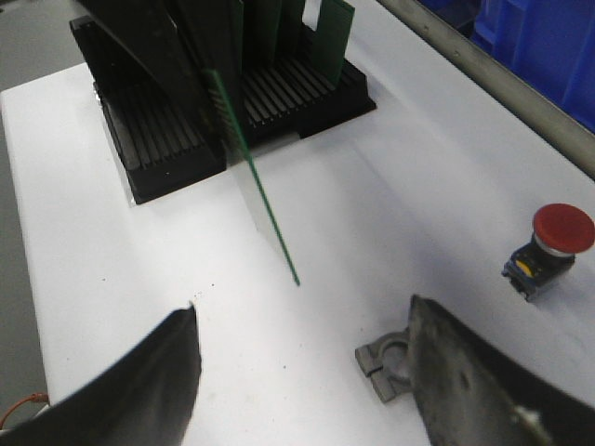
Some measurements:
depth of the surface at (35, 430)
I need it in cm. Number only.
6.6
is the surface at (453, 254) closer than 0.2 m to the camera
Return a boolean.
False
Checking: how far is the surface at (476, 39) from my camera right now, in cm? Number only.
49.8
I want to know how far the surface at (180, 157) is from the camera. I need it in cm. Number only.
43.1
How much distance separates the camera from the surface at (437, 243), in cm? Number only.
39.0
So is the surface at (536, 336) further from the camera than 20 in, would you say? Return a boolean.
False
